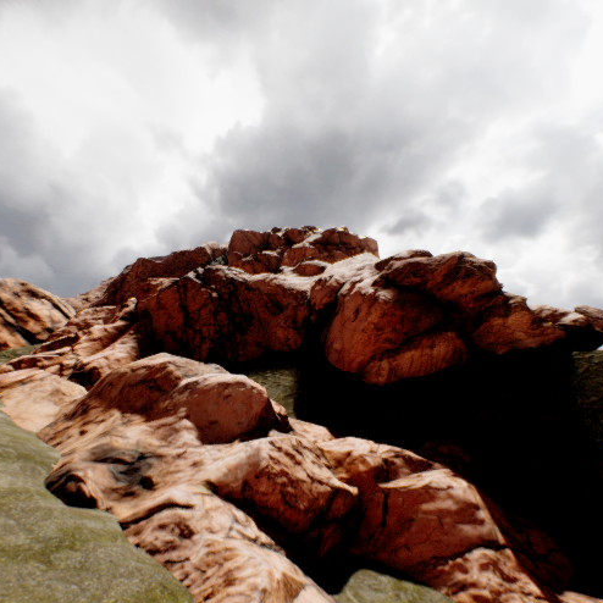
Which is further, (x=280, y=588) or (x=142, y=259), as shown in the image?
(x=142, y=259)

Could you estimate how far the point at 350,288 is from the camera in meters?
33.8

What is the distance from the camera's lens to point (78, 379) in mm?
30549

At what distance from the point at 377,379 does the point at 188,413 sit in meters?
15.1

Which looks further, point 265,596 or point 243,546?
point 243,546

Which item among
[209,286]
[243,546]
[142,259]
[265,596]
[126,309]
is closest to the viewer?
[265,596]

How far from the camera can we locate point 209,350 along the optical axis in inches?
1471

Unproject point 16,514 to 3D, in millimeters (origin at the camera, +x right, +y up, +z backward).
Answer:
(-7772, -5814, -9566)

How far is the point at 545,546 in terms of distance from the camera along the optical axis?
55.5ft

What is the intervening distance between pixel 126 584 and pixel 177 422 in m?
8.88

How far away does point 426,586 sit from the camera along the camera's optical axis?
14.2 metres

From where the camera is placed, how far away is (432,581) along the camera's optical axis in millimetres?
14368

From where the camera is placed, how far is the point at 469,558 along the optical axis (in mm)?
14811

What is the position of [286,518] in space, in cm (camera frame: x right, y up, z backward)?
(-58, -795, -1367)

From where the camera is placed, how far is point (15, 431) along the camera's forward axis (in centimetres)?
1683

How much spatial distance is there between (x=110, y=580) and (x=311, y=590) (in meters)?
5.96

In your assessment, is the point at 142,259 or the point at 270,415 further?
the point at 142,259

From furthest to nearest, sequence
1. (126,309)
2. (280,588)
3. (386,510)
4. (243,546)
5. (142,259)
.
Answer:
1. (142,259)
2. (126,309)
3. (386,510)
4. (243,546)
5. (280,588)

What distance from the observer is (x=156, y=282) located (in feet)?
147

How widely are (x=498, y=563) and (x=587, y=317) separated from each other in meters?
19.9

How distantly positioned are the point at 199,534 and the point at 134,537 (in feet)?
6.64

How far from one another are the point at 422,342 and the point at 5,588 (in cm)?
2563

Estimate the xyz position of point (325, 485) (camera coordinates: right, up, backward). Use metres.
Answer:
(0.93, -7.45, -15.33)
